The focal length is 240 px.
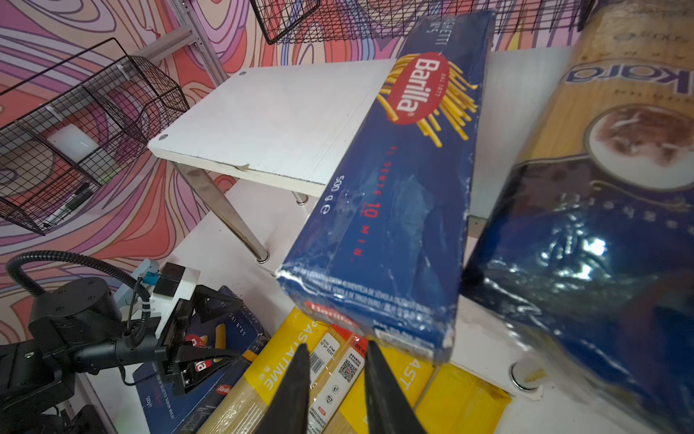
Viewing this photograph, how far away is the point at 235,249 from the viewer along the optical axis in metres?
0.647

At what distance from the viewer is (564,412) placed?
32.3 cm

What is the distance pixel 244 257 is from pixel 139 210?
0.333 m

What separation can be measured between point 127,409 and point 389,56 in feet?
2.693

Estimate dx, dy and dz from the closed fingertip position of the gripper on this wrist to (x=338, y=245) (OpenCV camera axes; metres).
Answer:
(0.003, -0.039, 0.003)

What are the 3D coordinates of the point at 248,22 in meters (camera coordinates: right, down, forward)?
(-0.203, -0.437, 0.584)

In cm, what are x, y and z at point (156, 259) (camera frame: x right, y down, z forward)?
(-53.2, 12.3, 73.6)

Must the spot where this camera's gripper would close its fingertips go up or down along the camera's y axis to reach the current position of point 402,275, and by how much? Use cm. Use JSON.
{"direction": "up", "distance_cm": 3.1}

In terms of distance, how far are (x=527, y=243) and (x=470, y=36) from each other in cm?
16.4

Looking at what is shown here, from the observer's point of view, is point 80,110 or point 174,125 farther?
point 80,110

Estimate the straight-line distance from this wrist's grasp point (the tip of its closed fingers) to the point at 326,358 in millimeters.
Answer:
356

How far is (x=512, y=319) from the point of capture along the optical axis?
0.081 meters

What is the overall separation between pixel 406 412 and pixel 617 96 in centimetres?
17.2

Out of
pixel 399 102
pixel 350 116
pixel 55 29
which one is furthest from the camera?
pixel 55 29

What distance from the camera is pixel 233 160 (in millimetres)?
234

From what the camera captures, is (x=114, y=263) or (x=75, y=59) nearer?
(x=75, y=59)

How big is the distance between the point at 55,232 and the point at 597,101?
0.880m

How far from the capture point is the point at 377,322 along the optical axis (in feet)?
0.270

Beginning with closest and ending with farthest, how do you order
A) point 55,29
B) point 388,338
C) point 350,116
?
point 388,338
point 350,116
point 55,29

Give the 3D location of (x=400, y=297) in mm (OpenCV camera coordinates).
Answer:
(22, 25, 81)

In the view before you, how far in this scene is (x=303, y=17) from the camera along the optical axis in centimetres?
40.7

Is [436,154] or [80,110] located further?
[80,110]

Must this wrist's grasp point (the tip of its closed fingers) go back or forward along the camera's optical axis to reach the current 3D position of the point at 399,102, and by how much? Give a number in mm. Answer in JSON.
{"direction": "forward", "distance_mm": 52}

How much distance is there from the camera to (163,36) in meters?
0.615

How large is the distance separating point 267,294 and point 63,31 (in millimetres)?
644

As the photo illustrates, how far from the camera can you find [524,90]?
0.188 metres

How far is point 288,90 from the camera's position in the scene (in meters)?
0.303
